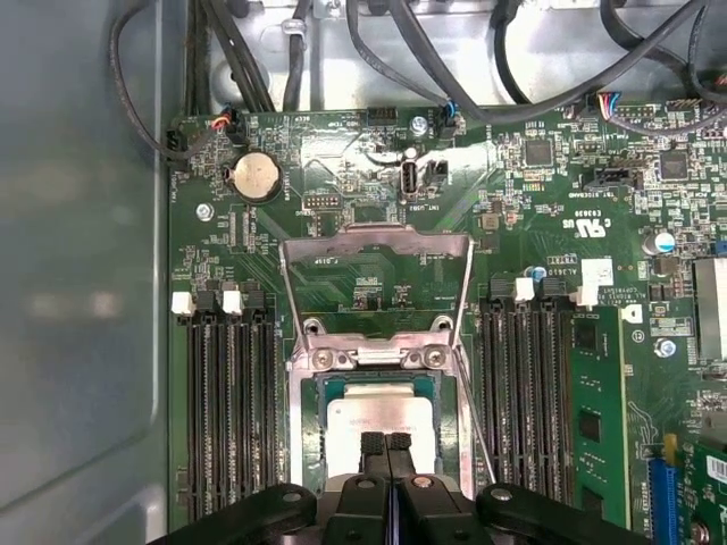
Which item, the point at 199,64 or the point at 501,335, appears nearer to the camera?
the point at 501,335

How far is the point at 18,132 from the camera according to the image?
11.7 cm

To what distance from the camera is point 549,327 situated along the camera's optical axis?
0.186 m

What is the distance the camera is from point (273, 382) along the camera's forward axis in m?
0.190

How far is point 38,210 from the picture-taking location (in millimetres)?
124

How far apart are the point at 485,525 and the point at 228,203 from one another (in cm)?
15.6

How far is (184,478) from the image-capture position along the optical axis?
188mm

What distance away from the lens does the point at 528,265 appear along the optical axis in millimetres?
192

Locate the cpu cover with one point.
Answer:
(375, 241)

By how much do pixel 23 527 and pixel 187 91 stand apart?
182 mm

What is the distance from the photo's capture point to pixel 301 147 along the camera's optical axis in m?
0.198

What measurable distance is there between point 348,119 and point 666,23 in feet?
0.436

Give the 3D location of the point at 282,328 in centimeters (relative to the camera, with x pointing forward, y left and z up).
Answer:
(19.3, 3.3, -2.2)

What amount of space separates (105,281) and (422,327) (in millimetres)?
122

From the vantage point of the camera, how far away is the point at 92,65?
0.149 metres

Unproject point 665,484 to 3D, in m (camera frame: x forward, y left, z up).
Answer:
(0.176, -0.120, -0.082)

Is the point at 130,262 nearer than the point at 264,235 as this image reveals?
Yes

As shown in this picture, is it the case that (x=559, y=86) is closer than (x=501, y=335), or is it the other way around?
(x=501, y=335)

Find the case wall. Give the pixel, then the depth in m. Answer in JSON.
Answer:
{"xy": [80, 285], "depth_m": 0.141}
